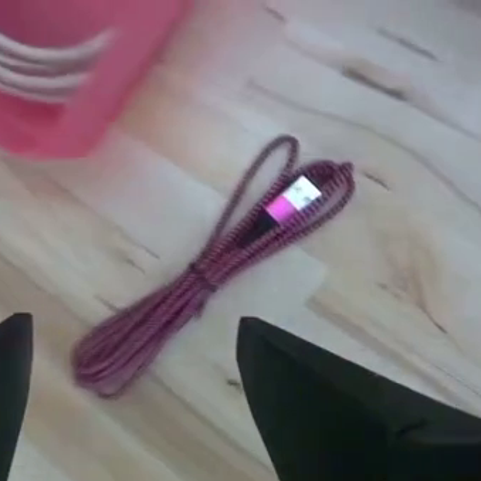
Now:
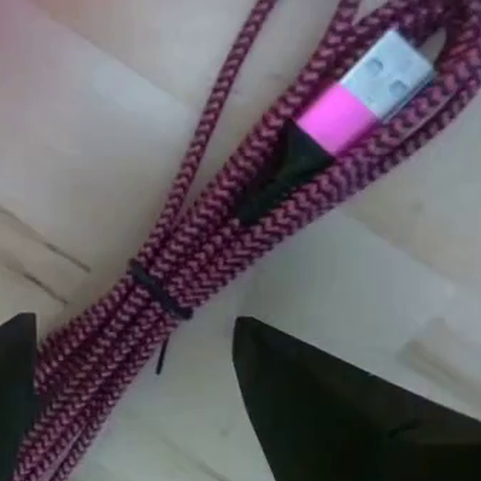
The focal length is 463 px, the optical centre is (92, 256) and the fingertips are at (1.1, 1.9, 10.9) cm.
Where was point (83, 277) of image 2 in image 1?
[154, 261]
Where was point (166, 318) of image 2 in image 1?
[204, 290]
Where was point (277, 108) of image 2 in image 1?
[258, 202]
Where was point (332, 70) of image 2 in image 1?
[281, 189]
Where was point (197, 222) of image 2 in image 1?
[221, 246]
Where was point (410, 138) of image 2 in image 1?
[316, 221]
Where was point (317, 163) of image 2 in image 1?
[272, 226]
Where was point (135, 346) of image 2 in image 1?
[187, 301]
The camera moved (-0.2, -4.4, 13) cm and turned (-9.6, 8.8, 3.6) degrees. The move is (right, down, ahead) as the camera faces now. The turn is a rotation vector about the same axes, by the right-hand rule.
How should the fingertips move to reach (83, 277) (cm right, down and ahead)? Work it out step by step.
Match in image 1: (154, 261)
Lens distortion: small
Corrected for the turn = (154, 261) rotated by (9.6, -8.8, -3.6) degrees = (80, 181)
Shift in y = 181 - 277 = -96 px
Pixels from centre = 181 - 256 = -75 px
Depth = (focal length × move down - pixels from centre × move ahead) / shift = (463 × (-4.4) - (-75) × 13) / (-96) = (-2037.2 - (-975)) / (-96) = -1062.2 / (-96) = 11.1 cm
Right of the camera = (x - centre x) × depth / focal length = (83 - 92) × 11.1 / 463 = -0.2 cm
Down from the camera = (y - centre y) × depth / focal length = (277 - 256) × 11.1 / 463 = 0.5 cm
Offset = (right, down, depth) - fingertips = (-0.2, 0.5, 11.1) - (1.1, 1.9, 10.9) = (-1.3, -1.4, 0.2) cm
Is that point where the fingertips would close? maybe
